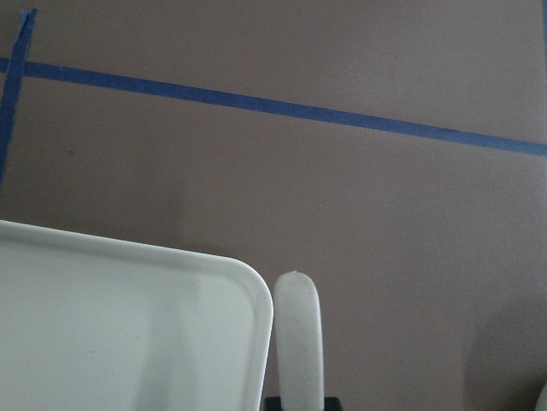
- the spot at pixel (x=213, y=135) z-depth: 27.0 cm
- the spot at pixel (x=488, y=117) distance to camera: 31.4 cm
- estimated depth of the spot at pixel (x=509, y=204): 30.6 cm
- which farther the spot at pixel (x=65, y=166) or the spot at pixel (x=487, y=303): The spot at pixel (x=487, y=303)
- depth reading for the spot at pixel (x=382, y=289): 27.7 cm
